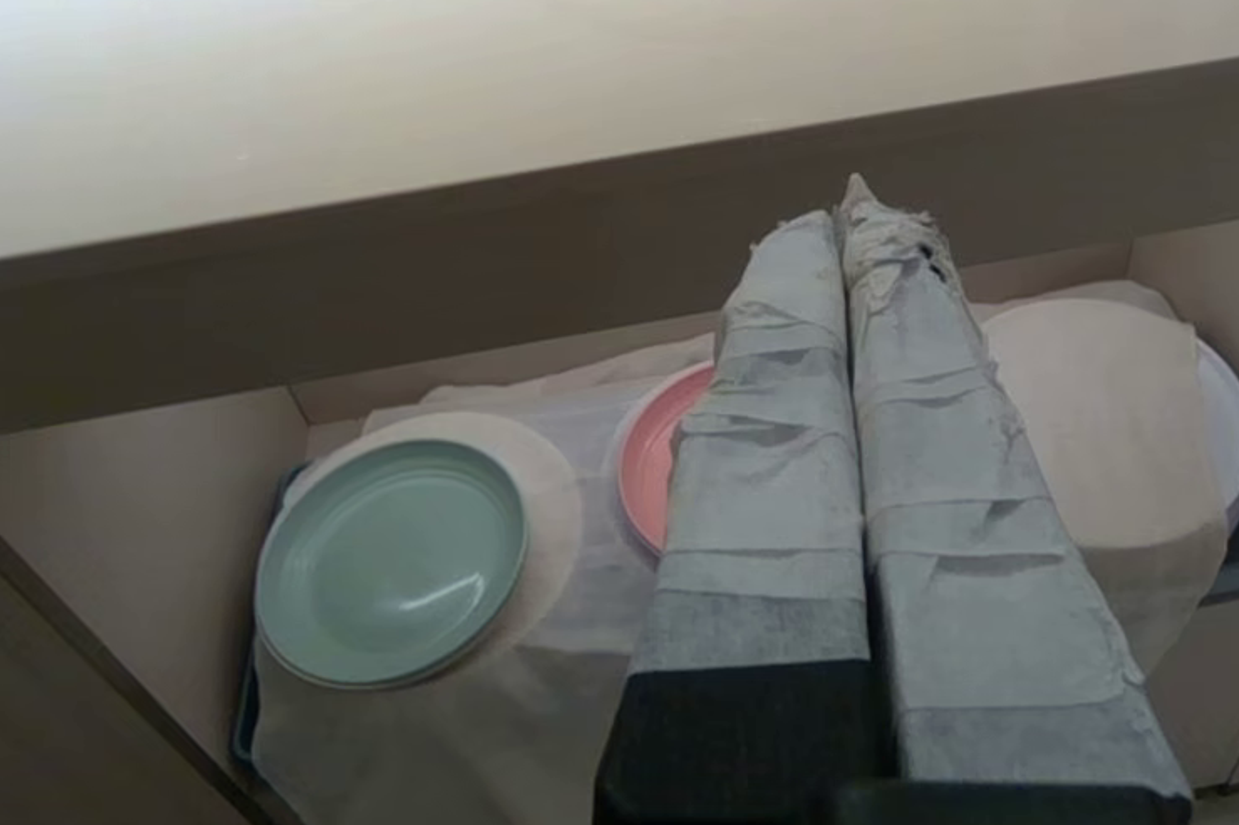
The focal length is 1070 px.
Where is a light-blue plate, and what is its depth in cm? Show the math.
Location: (393, 550)
Edge pixels: (260, 563), (522, 563)
Size in the image = 522 - 260 = 262 px
Actual size ≈ 18.9 cm
Depth = focal length · actual size / size in the image = 1070 · 18.9 / 262 = 77.2 cm
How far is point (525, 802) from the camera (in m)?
0.76
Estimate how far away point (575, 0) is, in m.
0.51
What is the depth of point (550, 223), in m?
0.43
